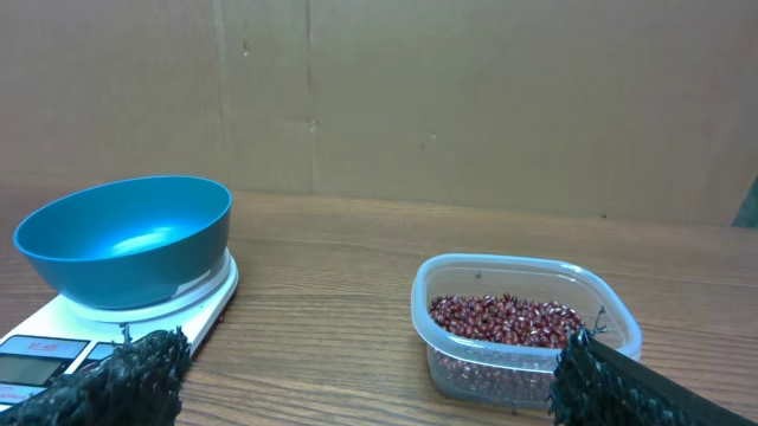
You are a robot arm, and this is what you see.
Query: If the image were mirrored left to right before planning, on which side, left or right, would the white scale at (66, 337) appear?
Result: right
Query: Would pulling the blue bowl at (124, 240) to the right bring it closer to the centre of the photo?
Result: yes
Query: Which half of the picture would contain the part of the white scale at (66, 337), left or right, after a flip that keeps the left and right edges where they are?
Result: left
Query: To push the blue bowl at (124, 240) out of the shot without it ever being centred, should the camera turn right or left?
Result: right
